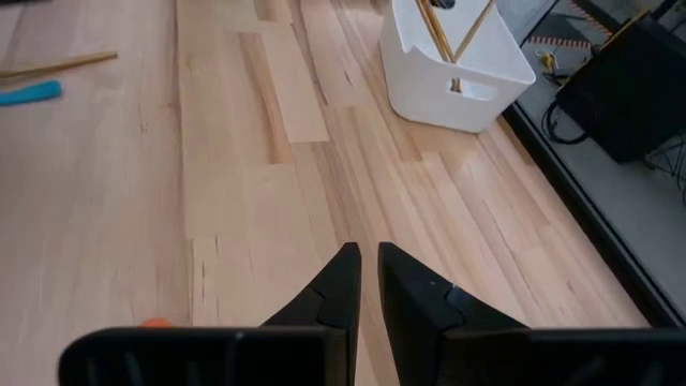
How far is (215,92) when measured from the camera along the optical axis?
0.341 meters

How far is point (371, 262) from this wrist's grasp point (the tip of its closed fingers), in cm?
17.3

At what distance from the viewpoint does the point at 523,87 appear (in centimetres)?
35.4

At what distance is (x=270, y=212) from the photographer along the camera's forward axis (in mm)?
280

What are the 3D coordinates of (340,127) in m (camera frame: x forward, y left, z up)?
(0.359, 0.000, 0.070)

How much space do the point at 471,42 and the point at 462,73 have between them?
0.140 metres

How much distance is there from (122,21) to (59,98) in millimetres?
127

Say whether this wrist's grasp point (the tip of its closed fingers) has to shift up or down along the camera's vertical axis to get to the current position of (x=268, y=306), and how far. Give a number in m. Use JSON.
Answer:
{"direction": "down", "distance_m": 0.057}

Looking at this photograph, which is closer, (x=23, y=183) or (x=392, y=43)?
(x=23, y=183)

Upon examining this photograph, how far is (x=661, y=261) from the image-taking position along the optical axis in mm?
1600

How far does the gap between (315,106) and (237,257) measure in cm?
18.7

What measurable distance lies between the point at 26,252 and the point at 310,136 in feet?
0.751

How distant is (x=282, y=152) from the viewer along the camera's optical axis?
0.319 m

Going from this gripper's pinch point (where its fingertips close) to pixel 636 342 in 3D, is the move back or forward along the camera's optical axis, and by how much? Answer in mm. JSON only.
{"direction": "back", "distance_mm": 74}

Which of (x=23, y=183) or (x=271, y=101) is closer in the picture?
(x=23, y=183)

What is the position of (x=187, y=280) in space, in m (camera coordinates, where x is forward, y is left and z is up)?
(0.233, 0.103, -0.057)

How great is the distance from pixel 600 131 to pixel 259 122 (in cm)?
227.9

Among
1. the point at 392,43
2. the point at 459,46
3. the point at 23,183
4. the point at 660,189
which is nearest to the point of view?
the point at 23,183

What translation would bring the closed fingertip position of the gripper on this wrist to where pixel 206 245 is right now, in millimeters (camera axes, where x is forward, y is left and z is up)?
(142, 108, -18)

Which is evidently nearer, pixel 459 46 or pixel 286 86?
pixel 286 86

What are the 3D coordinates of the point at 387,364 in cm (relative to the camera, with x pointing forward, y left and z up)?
(23.6, -3.2, -11.5)

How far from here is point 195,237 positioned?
0.826 feet

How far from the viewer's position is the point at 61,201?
24.2 cm

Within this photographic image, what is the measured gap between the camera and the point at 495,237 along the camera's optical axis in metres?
0.329

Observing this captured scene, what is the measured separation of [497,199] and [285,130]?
22.8 centimetres

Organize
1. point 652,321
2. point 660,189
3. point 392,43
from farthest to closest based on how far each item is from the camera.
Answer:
point 660,189
point 392,43
point 652,321

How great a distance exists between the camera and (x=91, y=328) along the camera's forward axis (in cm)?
20.3
